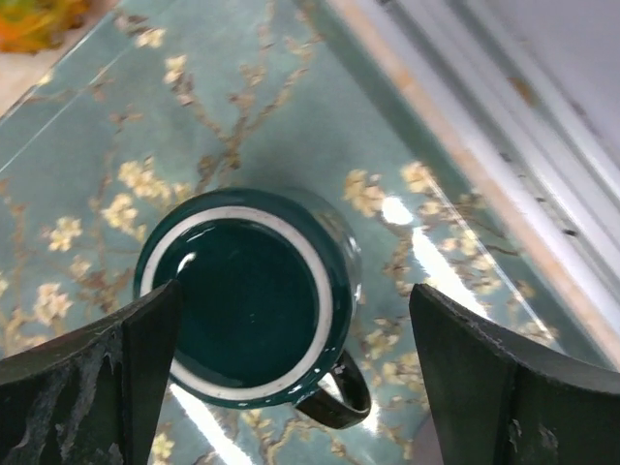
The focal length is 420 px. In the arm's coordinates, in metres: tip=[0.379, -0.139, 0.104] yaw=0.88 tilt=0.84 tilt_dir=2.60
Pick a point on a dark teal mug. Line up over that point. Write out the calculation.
Dark teal mug: pixel (250, 291)
Where the gripper would land: (296, 293)
Offset right in the image ≈ -0.017 m
Offset up in the image ≈ 0.000 m
Image right, in the arm's axes = (cos(yaw), sin(yaw)) = (cos(0.88), sin(0.88)) = (0.637, 0.771)
Image up, in the arm's axes = (-sin(yaw), cos(yaw)) = (-0.771, 0.637)
Move = offset right × image right + offset up × image up = -0.017 × (0.637, 0.771) + 0.000 × (-0.771, 0.637) = (-0.011, -0.013) m
Goal = tip + move = (0.379, -0.139) + (-0.011, -0.013) = (0.368, -0.152) m
Length of the move = √((-0.011)² + (-0.013)²) = 0.017 m
Already lined up (within 0.02 m)? 0.017 < 0.02, so yes
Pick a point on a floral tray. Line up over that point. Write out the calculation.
Floral tray: pixel (42, 194)
Where the gripper would land: (296, 293)
Offset right in the image ≈ -0.169 m
Offset up in the image ≈ 0.040 m
Image right, in the arm's axes = (cos(yaw), sin(yaw)) = (cos(0.88), sin(0.88)) = (0.637, 0.771)
Image up, in the arm's axes = (-sin(yaw), cos(yaw)) = (-0.771, 0.637)
Move = offset right × image right + offset up × image up = -0.169 × (0.637, 0.771) + 0.040 × (-0.771, 0.637) = (-0.138, -0.105) m
Goal = tip + move = (0.379, -0.139) + (-0.138, -0.105) = (0.241, -0.244) m
Length of the move = √((-0.138)² + (-0.105)²) = 0.173 m
Already lined up (within 0.02 m)? 0.173 ≥ 0.02, so no
